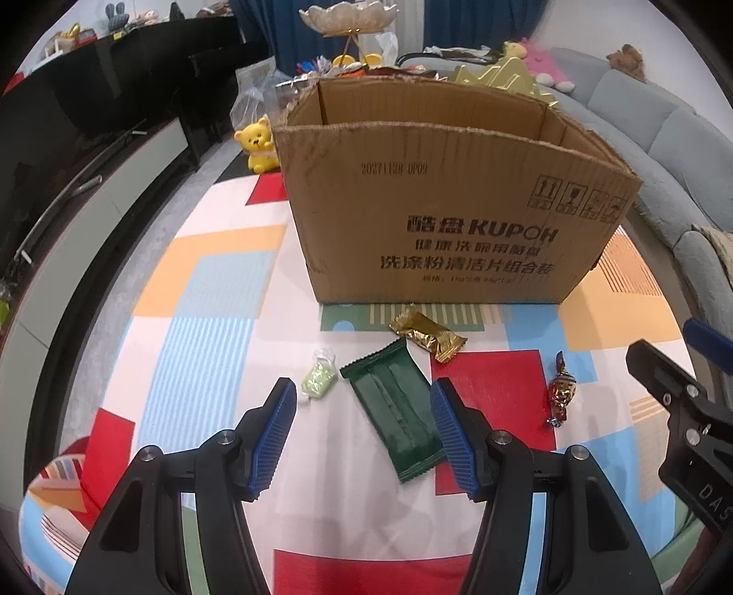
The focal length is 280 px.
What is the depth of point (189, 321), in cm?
23.6
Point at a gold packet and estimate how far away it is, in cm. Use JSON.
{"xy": [429, 334], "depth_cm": 20.5}
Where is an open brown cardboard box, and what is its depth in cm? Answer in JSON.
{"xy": [440, 215], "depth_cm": 15.0}
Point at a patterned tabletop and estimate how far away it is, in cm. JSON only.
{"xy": [220, 293], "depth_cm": 25.3}
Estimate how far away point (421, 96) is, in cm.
19.7
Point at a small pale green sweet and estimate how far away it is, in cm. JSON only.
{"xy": [319, 380], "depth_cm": 19.1}
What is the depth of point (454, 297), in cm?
22.0
